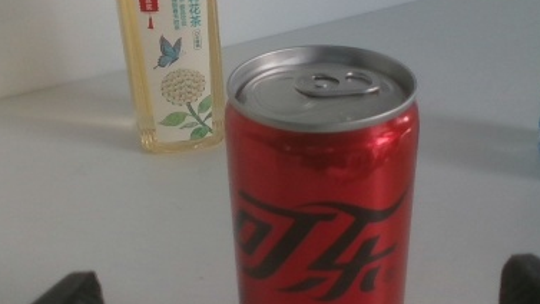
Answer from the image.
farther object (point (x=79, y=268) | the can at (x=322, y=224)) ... point (x=79, y=268)
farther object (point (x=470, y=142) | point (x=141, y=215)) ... point (x=470, y=142)
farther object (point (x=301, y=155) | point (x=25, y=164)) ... point (x=25, y=164)
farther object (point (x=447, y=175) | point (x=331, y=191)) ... point (x=447, y=175)
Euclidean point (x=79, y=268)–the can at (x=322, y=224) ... 21 cm
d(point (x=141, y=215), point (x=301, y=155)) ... 24 cm
